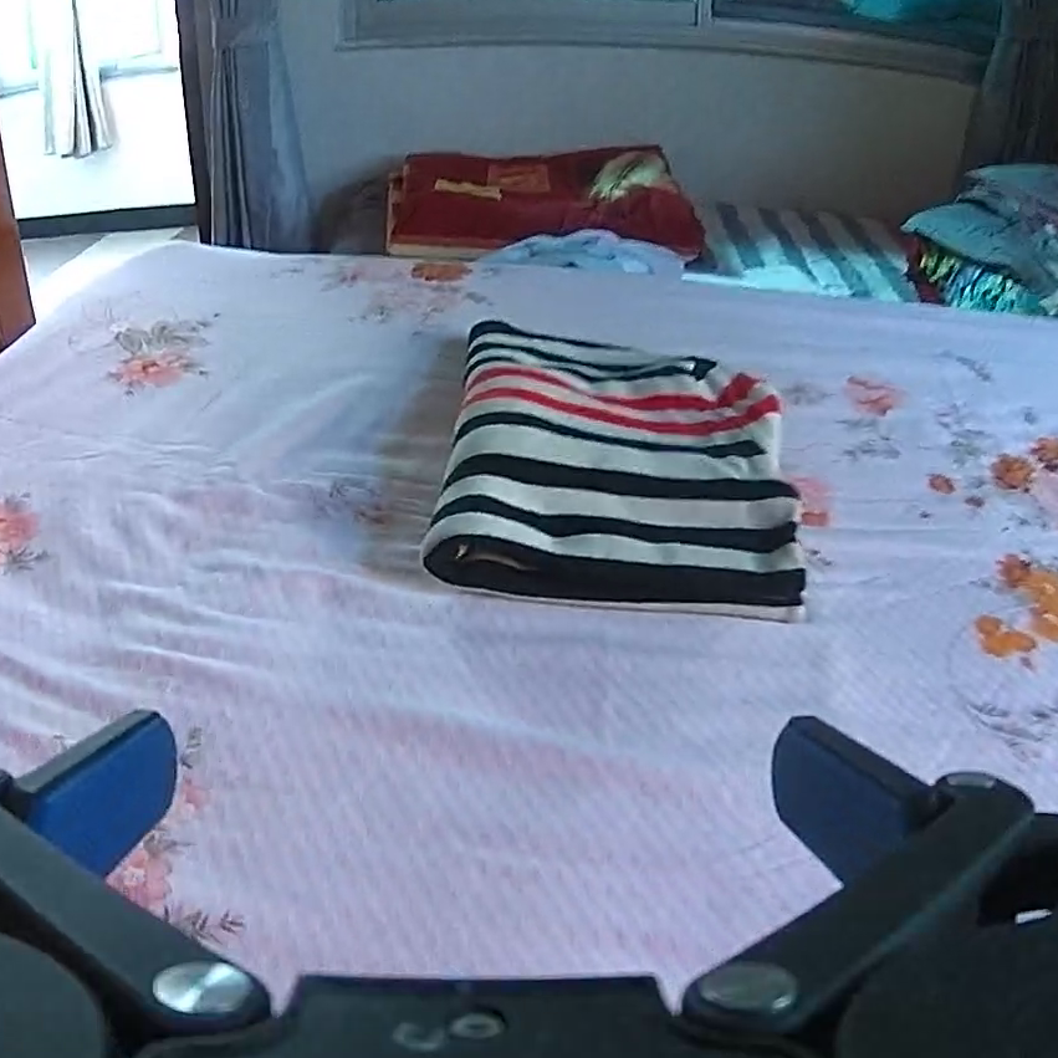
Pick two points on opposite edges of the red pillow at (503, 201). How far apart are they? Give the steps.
Actual size ≈ 60.4 cm
Endpoints: (391, 200), (689, 203)
Size in the image = √((689 − 391)² + (203 − 200)²) = 298 px
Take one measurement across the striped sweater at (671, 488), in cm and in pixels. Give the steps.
Actual size ≈ 20.9 cm
Endpoints: (451, 448), (797, 511)
Size in the image = √((797 − 451)² + (511 − 448)²) = 352 px
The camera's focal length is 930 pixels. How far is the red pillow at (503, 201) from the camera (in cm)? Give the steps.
Depth = focal length × actual size ÷ size in the image = 930 × 60.4 ÷ 298 = 188.5 cm
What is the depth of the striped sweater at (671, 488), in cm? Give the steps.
Depth = focal length × actual size ÷ size in the image = 930 × 20.9 ÷ 352 = 55.2 cm
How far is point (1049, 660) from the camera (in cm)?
46.2
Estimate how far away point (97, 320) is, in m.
0.79
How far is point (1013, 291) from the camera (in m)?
1.37
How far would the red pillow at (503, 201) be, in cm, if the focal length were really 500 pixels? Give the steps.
Depth = focal length × actual size ÷ size in the image = 500 × 60.4 ÷ 298 = 101.3 cm
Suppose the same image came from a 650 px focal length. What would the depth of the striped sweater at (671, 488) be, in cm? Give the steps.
Depth = focal length × actual size ÷ size in the image = 650 × 20.9 ÷ 352 = 38.6 cm
